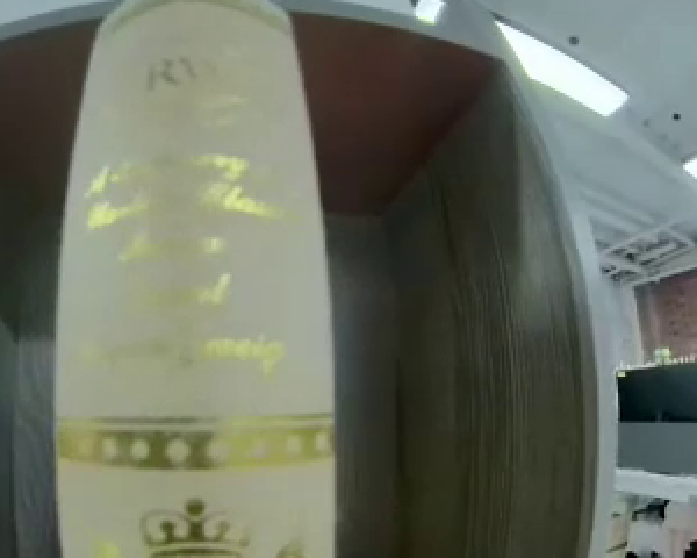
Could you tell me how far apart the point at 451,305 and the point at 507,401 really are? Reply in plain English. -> Estimated: 5.6 cm.
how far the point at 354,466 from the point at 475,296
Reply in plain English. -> Straight line: 11.8 cm.
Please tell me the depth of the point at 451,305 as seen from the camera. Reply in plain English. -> It's 18.2 cm away.
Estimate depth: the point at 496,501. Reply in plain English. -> Approximately 12.9 cm.
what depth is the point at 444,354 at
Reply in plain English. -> I'd estimate 18.3 cm.
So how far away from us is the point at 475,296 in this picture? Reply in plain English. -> Roughly 16.6 cm from the viewpoint.
